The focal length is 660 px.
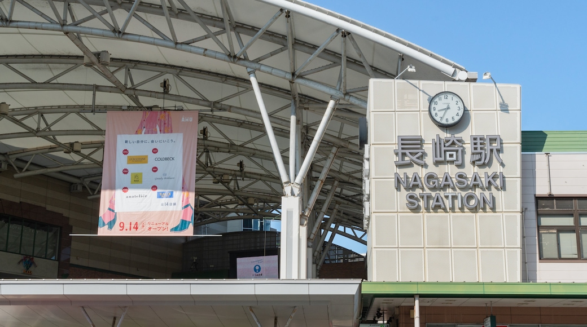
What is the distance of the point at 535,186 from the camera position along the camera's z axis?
21750mm

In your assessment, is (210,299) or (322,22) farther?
(322,22)

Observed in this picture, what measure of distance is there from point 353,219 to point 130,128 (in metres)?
35.4

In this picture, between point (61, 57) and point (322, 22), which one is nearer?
point (322, 22)

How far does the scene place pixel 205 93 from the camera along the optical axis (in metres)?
32.6

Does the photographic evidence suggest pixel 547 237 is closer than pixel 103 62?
Yes

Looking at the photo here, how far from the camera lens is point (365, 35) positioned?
23.0m

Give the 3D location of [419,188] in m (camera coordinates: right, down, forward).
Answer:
(4.04, 0.79, 21.23)

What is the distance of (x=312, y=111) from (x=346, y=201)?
1896cm

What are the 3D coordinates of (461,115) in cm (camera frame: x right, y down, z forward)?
(551, -158, 2166)

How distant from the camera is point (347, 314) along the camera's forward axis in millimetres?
19547

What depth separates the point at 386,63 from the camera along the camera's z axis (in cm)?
2528

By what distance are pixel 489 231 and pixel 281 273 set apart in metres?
7.18

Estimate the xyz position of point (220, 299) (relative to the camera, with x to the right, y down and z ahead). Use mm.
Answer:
(-1980, 3721, 18094)

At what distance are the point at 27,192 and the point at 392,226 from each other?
33529 millimetres

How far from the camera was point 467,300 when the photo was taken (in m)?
19.6

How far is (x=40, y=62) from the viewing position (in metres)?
29.0

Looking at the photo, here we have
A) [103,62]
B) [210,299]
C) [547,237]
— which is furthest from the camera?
[103,62]

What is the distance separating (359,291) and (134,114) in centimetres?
1241

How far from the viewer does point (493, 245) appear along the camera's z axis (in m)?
20.5

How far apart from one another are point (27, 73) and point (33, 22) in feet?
21.6

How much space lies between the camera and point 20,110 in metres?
33.8

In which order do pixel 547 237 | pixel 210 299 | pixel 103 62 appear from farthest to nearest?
pixel 103 62 → pixel 547 237 → pixel 210 299
